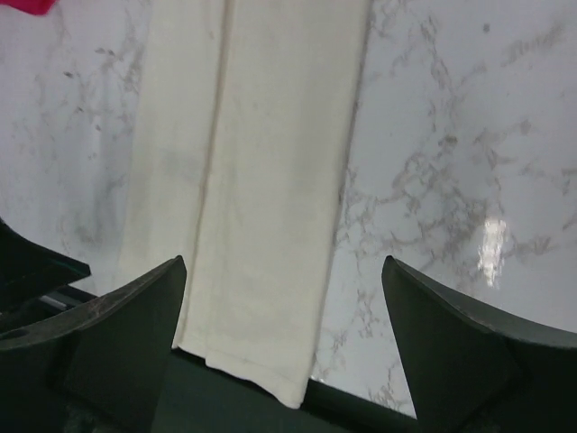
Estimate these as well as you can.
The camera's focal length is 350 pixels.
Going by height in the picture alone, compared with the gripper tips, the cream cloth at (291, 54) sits higher.
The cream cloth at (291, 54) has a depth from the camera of 32cm.
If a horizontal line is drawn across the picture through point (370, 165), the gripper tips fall below it.
